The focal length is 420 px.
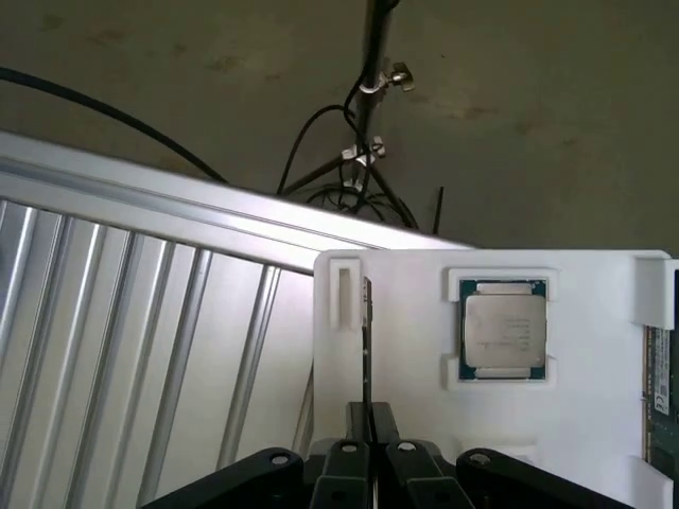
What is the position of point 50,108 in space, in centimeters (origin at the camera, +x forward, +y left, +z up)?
(108.4, 75.7, 39.6)

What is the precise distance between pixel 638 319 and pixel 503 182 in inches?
36.73

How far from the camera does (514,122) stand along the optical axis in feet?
3.59

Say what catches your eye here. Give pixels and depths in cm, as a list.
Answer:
- processor (504, 330): 21.4 cm
- white tray (594, 424): 22.6 cm

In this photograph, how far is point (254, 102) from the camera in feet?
3.57

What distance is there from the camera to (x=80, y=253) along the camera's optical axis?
23.6 centimetres

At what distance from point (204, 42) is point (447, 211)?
77.7 cm

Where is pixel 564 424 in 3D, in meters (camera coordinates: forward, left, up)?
(0.226, -0.124, -0.090)

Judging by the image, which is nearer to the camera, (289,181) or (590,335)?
(590,335)

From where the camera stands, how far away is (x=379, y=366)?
226mm

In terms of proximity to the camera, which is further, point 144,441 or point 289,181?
point 289,181

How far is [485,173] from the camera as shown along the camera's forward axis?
3.564 ft

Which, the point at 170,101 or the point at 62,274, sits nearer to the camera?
the point at 62,274

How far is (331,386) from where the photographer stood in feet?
0.74

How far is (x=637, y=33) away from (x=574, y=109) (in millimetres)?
275

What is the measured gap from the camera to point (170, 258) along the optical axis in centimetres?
23.7

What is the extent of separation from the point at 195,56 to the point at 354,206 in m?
0.58

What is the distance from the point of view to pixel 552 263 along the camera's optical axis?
226 mm
